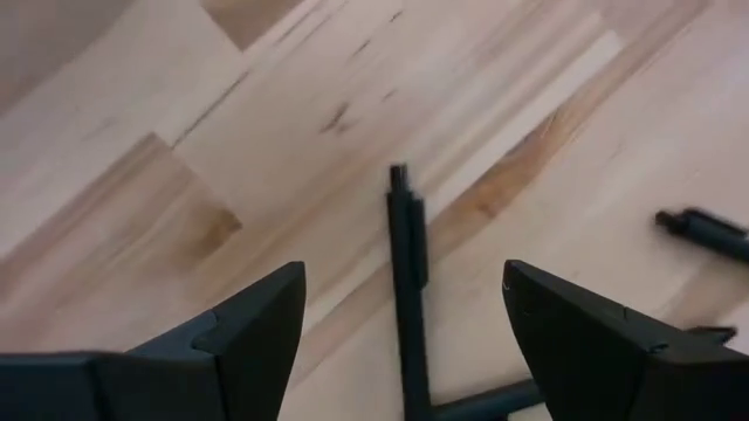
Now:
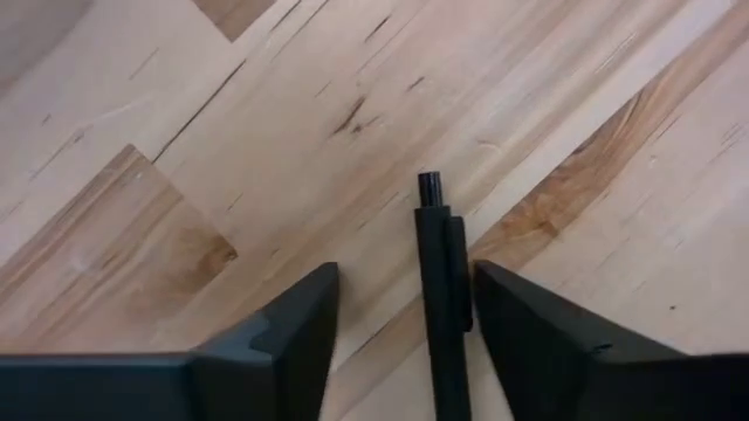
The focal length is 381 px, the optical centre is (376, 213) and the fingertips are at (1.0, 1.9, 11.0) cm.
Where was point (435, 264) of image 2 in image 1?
[402, 237]
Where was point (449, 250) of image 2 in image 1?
[412, 227]
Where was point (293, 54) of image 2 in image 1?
[292, 65]
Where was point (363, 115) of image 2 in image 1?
[347, 118]
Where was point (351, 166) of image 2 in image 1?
[336, 158]
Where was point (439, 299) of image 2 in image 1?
[404, 265]
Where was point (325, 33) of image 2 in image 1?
[319, 50]
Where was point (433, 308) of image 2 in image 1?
[399, 271]
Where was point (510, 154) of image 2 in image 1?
[461, 153]
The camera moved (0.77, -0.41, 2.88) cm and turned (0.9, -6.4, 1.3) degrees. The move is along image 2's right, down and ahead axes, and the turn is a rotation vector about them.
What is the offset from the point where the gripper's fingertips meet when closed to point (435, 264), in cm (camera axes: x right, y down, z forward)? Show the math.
In image 1: (402, 237)
Lens distortion: small
Corrected for the turn = (402, 237) rotated by (-0.9, 6.4, -1.3) degrees = (446, 242)
Parallax in y = 242 - 264 = -22 px
Pixels from centre = 242 - 213 = 29 px
Depth = (focal length · move down - pixels from centre · move ahead) / parallax = (381 · (-0.41) - 29 · 2.88) / (-22) = (-156.21 - 83.52) / (-22) = -239.73 / (-22) = 10.9 cm
Right of the camera = (x - centre x) · depth / focal length = (435 - 376) · 10.9 / 381 = 1.7 cm
Down from the camera = (y - centre y) · depth / focal length = (264 - 213) · 10.9 / 381 = 1.5 cm
From the fingertips = (right, down, depth) - fingertips = (1.7, 1.5, 10.9) - (1.0, 1.9, 11.0) = (0.7, -0.4, -0.1) cm
Is that point where the fingertips would close? yes
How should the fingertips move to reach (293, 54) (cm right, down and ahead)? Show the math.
In image 1: (292, 65)
Lens distortion: small
Corrected for the turn = (292, 65) rotated by (-0.9, 6.4, -1.3) degrees = (333, 76)
Parallax in x = 333 - 293 = 40 px
Pixels from centre = 333 - 376 = -43 px
Depth = (focal length · move right - pixels from centre · move ahead) / parallax = (381 · 0.77 - (-43) · 2.88) / 40 = (293.37 - (-123.84)) / 40 = 417.21 / 40 = 10.4 cm
Right of the camera = (x - centre x) · depth / focal length = (293 - 376) · 10.4 / 381 = -2.3 cm
Down from the camera = (y - centre y) · depth / focal length = (54 - 213) · 10.4 / 381 = -4.3 cm
From the fingertips = (right, down, depth) - fingertips = (-2.3, -4.3, 10.4) - (1.0, 1.9, 11.0) = (-3.3, -6.2, -0.6) cm
Is that point where the fingertips would close? no
